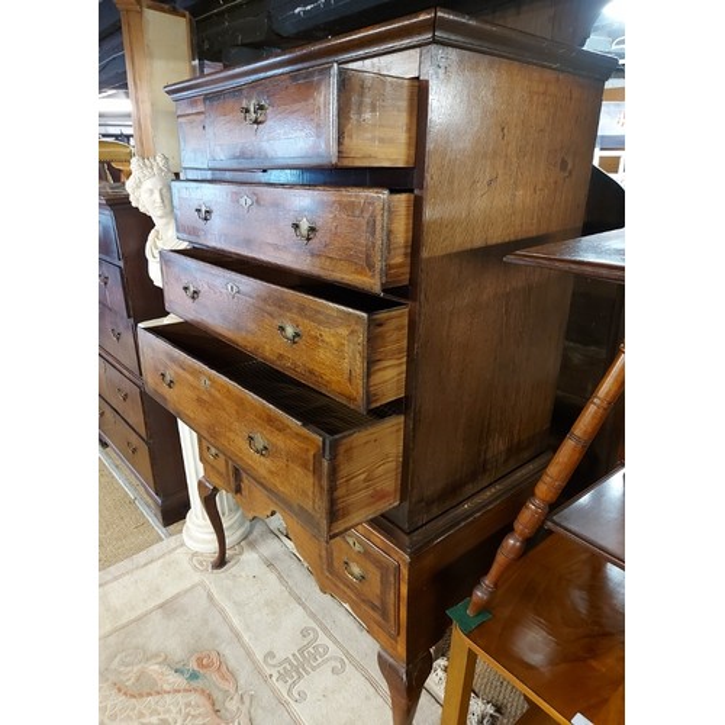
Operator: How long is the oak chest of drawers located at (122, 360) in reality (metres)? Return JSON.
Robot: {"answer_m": 1.08}
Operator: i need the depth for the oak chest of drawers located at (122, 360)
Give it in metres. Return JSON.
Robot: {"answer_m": 2.22}
